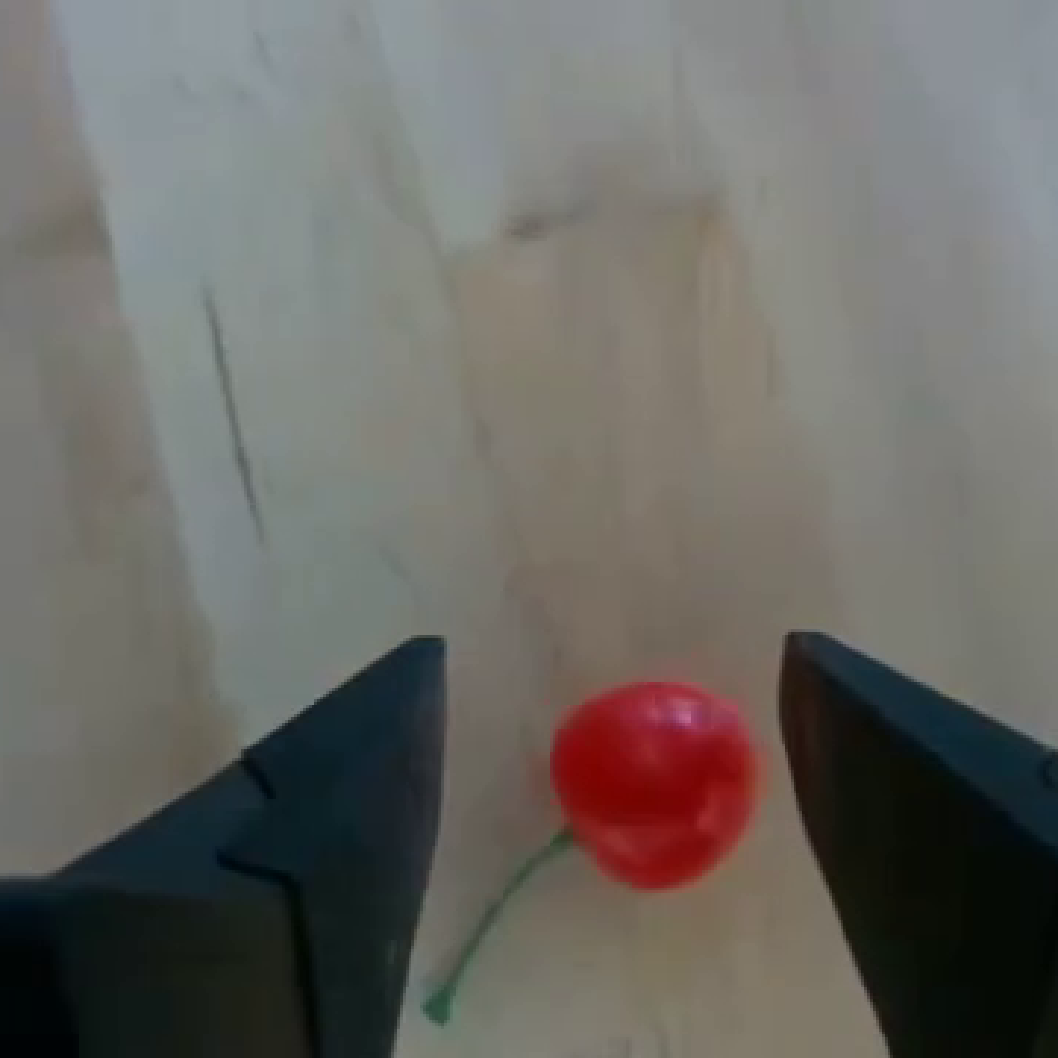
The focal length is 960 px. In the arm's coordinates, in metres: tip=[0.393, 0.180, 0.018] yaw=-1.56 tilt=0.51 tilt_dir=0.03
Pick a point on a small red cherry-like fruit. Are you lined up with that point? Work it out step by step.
Small red cherry-like fruit: pixel (650, 759)
Where the gripper would land: (629, 684)
Offset right in the picture ≈ 0.003 m
Offset up in the picture ≈ -0.009 m
Picture right, in the arm's axes = (cos(yaw), sin(yaw)) = (cos(-1.56), sin(-1.56)) = (0.011, -1.000)
Picture up, in the arm's axes = (-sin(yaw), cos(yaw)) = (1.000, 0.011)
Move = offset right * picture right + offset up * picture up = 0.003 * (0.011, -1.000) + (-0.009) * (1.000, 0.011) = (-0.009, -0.003) m
Goal = tip + move = (0.393, 0.180) + (-0.009, -0.003) = (0.384, 0.177) m
Length of the move = sqrt((-0.009)^2 + (-0.003)^2) = 0.009 m
Lined up (within 0.02 m)? 0.009 < 0.02, so yes
